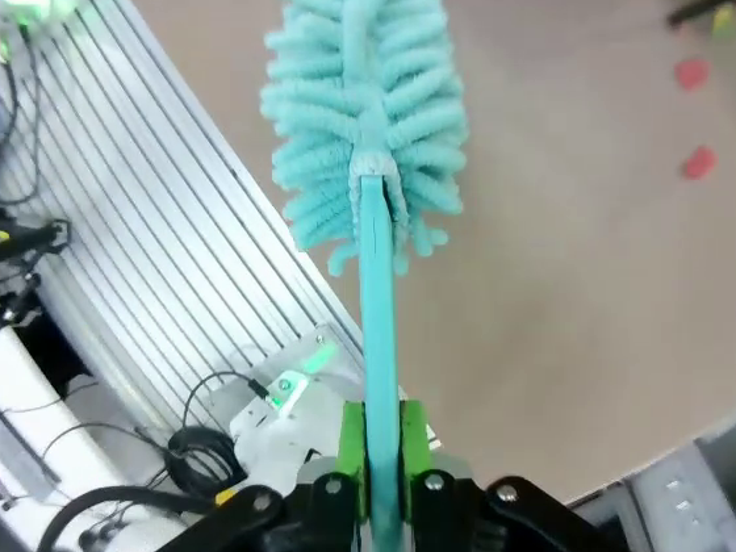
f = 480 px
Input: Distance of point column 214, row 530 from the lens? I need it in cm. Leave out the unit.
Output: 8.8
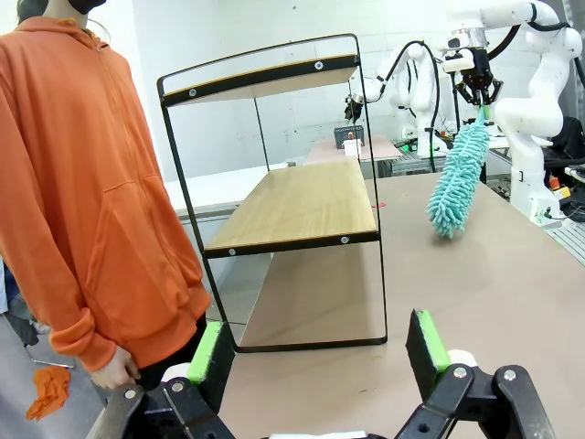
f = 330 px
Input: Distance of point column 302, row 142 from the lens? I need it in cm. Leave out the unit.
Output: 365.6
